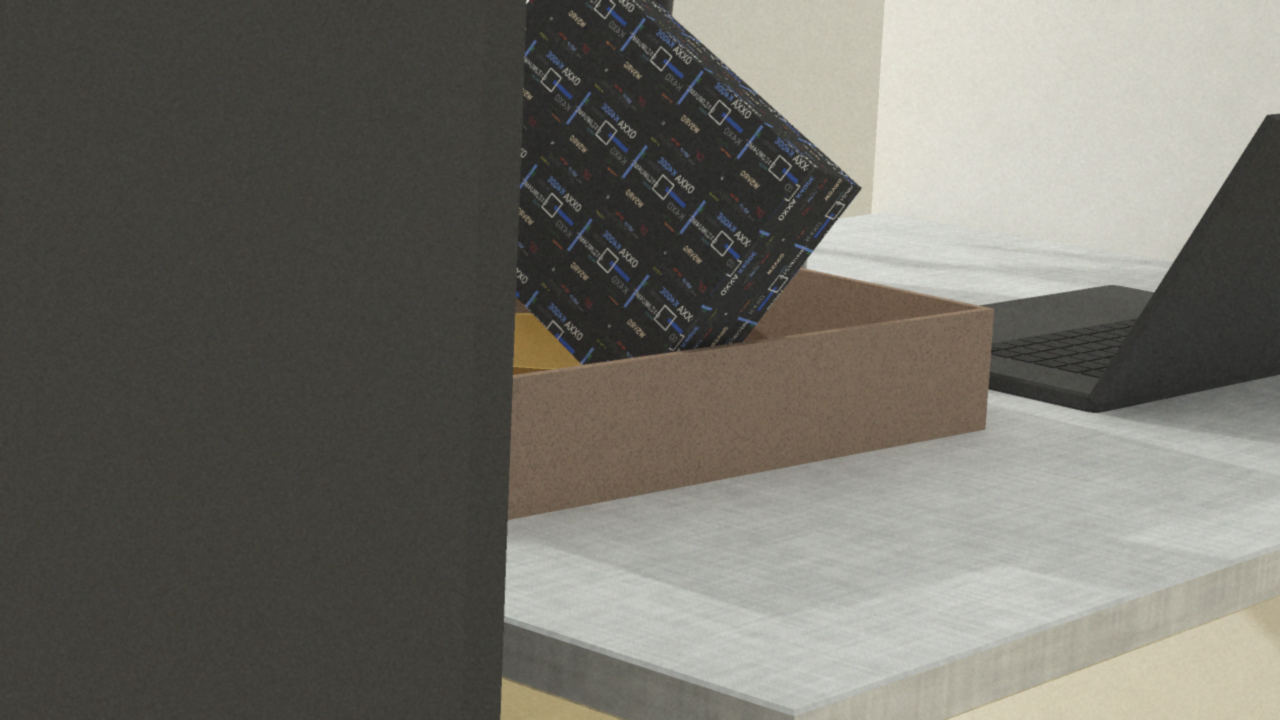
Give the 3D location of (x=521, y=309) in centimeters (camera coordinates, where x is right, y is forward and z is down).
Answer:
(-7.7, 178.2, -3.3)

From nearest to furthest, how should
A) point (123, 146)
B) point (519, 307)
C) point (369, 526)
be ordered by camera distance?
point (369, 526), point (123, 146), point (519, 307)

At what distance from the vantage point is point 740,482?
4.943 feet

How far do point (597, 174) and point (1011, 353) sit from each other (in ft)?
1.399

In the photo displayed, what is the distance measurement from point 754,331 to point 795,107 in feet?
14.899

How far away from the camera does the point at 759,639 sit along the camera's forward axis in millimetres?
1226

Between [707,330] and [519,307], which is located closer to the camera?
[707,330]

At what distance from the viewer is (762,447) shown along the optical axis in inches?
60.20

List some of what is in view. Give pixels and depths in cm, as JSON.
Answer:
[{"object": "box", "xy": [656, 186], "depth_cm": 150.0}]

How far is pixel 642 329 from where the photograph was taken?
1.491 metres

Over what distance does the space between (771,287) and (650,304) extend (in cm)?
6.9

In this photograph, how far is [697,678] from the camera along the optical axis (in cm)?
116.8

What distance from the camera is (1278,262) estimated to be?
174.2cm

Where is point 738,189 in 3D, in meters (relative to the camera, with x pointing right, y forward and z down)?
(0.053, 1.472, -0.092)

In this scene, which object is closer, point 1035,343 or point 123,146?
point 123,146

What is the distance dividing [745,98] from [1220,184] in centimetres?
89.9

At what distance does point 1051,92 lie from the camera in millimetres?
2391

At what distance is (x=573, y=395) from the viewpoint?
4.668ft
